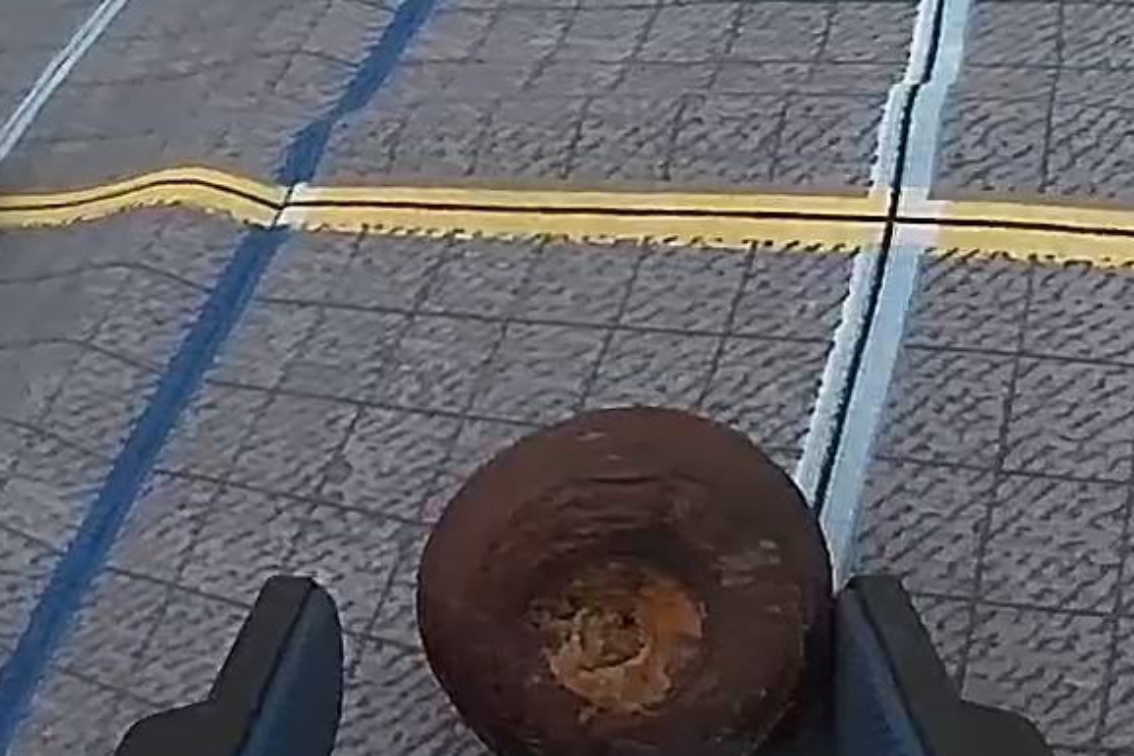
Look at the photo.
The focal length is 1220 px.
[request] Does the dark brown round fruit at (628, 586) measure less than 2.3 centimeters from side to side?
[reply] No
